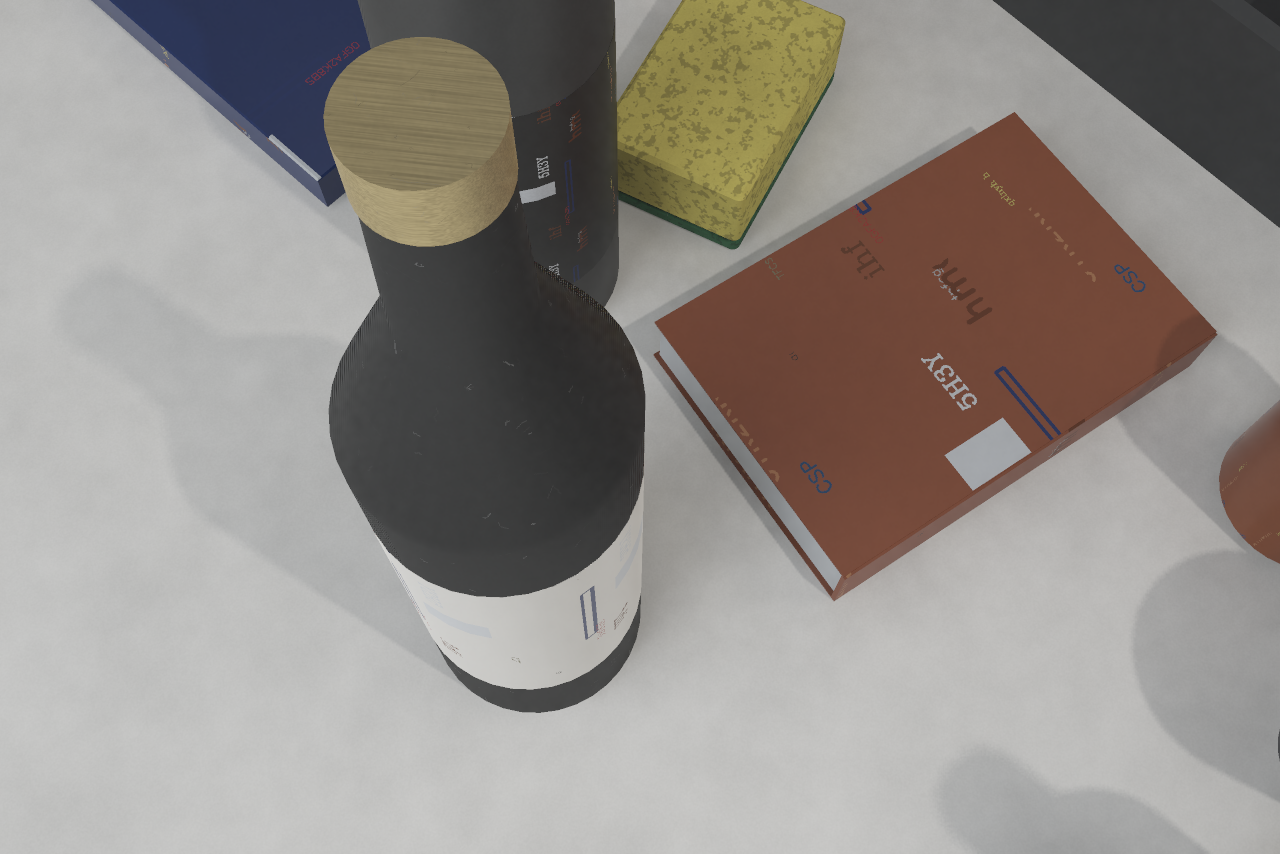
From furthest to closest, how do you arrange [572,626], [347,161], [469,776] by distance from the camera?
[469,776] > [572,626] > [347,161]

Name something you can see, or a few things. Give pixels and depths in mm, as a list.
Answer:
- sponge [722, 110]: 533 mm

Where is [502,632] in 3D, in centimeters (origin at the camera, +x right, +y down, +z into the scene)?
(-3.8, 5.7, 37.3)

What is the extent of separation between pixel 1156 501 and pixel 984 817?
0.459 ft

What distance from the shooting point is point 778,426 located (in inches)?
19.34

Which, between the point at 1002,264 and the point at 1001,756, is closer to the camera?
the point at 1001,756

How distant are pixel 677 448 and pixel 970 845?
6.99 inches

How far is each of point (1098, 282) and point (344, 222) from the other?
30.3 cm

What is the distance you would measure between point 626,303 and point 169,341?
183mm

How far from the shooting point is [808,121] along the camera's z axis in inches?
22.61

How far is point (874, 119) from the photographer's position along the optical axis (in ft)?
1.900

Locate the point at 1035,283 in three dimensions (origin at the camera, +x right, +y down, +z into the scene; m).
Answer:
(0.152, -0.055, 0.515)

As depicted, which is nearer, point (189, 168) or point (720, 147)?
point (720, 147)

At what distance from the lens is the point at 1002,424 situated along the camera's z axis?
49.2 cm

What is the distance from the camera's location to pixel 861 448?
0.488m

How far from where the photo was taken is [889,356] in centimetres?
50.3

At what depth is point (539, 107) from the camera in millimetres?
398

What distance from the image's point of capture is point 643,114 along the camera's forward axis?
0.532 metres
